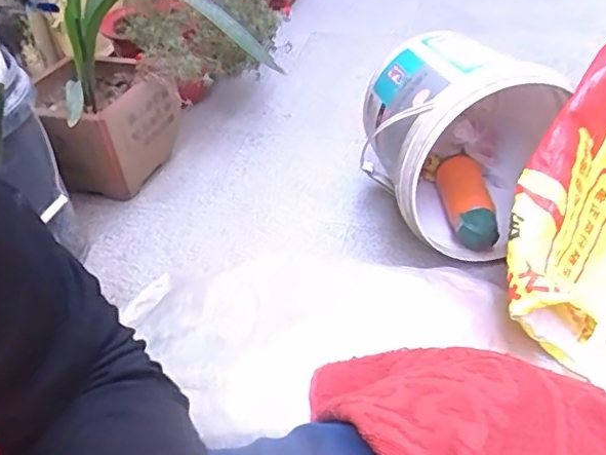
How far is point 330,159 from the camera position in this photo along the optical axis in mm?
1310

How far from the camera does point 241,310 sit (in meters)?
0.655

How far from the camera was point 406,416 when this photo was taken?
1.108 feet

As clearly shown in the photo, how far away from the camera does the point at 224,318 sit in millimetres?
662

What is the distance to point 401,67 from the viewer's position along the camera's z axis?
0.986m

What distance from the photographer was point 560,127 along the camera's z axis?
2.491ft

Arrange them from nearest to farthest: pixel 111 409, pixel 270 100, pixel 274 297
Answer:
pixel 111 409, pixel 274 297, pixel 270 100

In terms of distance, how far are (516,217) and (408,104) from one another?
11.21 inches

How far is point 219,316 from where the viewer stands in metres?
0.668

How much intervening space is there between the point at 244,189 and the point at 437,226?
42.7 cm

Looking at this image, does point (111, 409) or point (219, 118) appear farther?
point (219, 118)

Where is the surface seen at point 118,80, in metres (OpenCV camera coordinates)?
(-0.387, -0.307, 1.266)

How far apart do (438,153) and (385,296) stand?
517 millimetres

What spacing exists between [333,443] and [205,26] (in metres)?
1.123

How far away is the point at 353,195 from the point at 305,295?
1.799 ft

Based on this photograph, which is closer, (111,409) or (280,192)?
(111,409)

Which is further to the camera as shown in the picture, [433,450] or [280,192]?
[280,192]

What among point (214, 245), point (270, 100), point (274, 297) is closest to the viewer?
point (274, 297)

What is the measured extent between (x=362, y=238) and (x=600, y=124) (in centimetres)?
43.6

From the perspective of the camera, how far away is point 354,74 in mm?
1627

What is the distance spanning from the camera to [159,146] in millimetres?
1235

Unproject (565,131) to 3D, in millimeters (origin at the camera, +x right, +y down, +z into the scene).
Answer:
(349, -127, 759)

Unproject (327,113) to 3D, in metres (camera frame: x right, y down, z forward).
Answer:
(0.063, -0.284, 1.471)
